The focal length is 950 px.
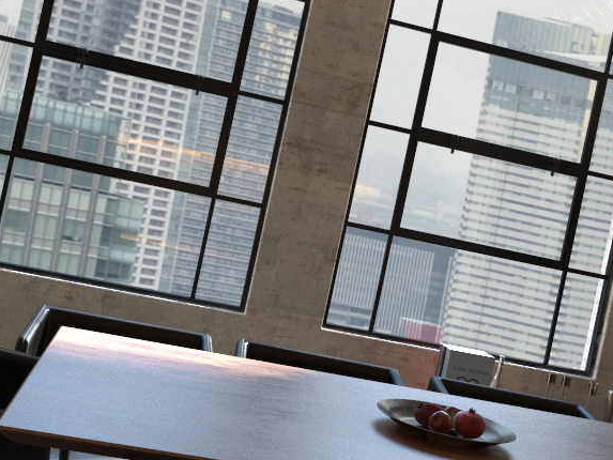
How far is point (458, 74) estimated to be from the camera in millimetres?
5749

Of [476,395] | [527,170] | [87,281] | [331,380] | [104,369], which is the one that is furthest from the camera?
[527,170]

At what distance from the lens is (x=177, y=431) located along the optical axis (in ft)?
7.79

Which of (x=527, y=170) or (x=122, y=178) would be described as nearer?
(x=122, y=178)

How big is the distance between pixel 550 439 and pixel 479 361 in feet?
6.87

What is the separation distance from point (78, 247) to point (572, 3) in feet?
11.0

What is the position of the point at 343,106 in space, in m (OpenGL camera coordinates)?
(0.22, 0.73, -5.59)

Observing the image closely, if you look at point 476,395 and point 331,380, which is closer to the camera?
point 331,380

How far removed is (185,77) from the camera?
217 inches

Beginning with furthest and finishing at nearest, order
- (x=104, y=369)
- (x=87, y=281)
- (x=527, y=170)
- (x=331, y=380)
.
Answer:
(x=527, y=170)
(x=87, y=281)
(x=331, y=380)
(x=104, y=369)

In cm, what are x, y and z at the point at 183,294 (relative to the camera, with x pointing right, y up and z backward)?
(-72, -38, -561)

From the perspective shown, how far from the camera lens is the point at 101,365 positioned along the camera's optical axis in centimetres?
293

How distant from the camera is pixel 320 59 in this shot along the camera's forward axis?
5.55 meters

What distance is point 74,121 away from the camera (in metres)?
5.45

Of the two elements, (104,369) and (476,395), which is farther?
(476,395)

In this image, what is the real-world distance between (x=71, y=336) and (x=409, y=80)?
3.10 meters

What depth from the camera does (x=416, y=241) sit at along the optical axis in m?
5.78

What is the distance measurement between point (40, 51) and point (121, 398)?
10.9 ft

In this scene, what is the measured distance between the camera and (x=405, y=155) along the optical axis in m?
5.74

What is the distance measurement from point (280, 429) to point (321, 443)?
0.13m

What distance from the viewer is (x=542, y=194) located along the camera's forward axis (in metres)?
5.88

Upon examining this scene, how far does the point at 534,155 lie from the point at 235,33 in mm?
1982

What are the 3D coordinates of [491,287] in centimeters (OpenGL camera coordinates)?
(115, -36, -587)
